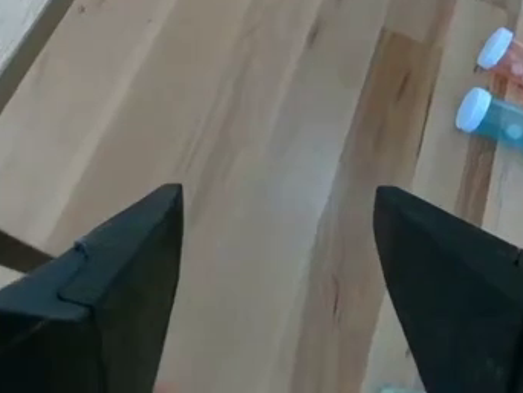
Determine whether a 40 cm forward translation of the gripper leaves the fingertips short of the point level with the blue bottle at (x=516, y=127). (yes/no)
No.
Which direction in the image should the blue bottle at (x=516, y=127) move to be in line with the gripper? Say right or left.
Left.
